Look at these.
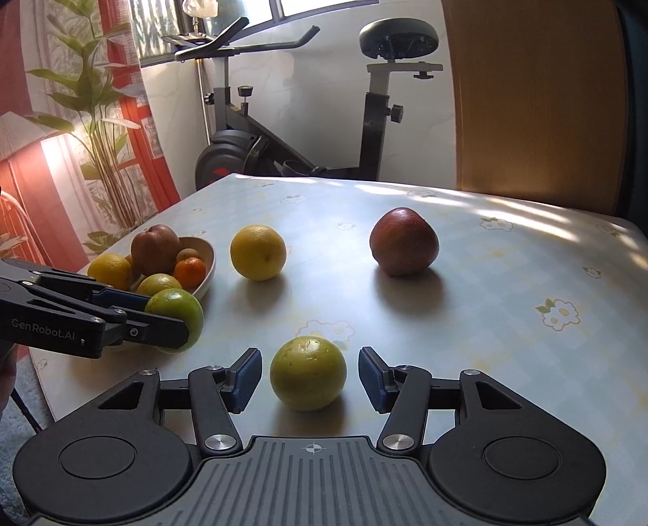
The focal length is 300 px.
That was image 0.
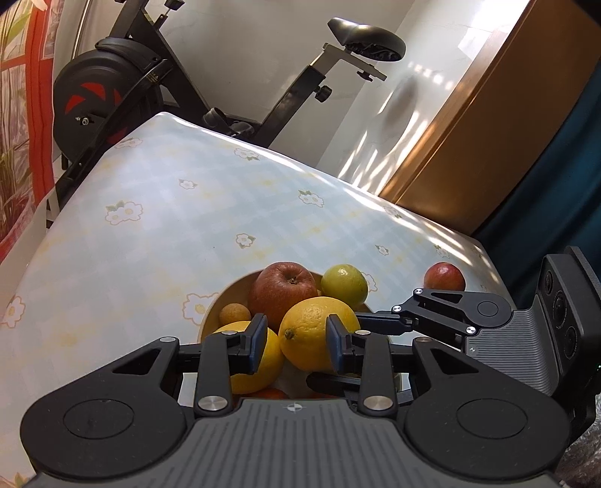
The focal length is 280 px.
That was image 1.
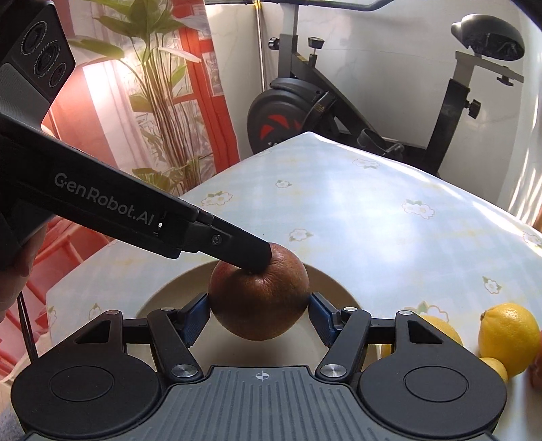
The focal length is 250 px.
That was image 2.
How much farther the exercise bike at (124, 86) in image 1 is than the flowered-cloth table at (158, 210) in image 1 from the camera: 31.0 cm.
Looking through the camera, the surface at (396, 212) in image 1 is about 55.5 cm away.
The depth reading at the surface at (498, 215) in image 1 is 65.2 cm.
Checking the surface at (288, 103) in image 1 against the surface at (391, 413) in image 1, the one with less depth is the surface at (391, 413) in image 1.
